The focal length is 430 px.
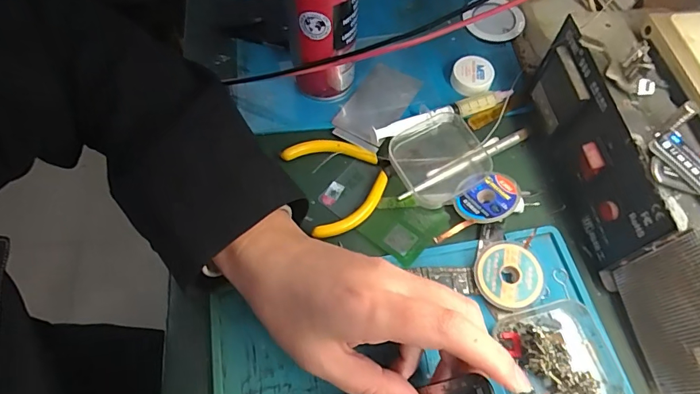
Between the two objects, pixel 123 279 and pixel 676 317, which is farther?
pixel 123 279

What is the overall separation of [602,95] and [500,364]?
18.3 centimetres

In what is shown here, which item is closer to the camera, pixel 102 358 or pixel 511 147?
pixel 511 147

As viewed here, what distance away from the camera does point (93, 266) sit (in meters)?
1.129

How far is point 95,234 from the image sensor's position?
1105 mm

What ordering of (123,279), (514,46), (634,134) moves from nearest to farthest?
(634,134)
(514,46)
(123,279)

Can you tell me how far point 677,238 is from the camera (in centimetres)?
23.8

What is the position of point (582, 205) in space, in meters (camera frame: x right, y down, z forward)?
(0.164, 0.006, 0.307)

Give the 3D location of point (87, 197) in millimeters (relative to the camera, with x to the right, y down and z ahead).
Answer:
(-642, 1, 1064)

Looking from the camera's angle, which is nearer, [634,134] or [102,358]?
[634,134]

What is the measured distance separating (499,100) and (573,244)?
5.08 inches

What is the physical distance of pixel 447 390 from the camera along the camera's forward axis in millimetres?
224

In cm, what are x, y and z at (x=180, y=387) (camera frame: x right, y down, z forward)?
(-10.3, 11.6, 26.4)

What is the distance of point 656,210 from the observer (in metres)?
0.240

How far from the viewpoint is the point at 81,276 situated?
44.37 inches

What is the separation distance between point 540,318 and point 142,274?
3.677ft

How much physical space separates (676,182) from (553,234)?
0.087 metres

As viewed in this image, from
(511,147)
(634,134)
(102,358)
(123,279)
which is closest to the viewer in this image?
(634,134)

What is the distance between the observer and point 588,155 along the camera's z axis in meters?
0.283

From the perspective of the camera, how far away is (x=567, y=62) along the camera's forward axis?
0.987 feet

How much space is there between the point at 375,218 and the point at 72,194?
101.1 cm

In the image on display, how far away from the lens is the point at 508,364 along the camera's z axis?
7.92 inches

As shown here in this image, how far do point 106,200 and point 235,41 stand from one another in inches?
34.15
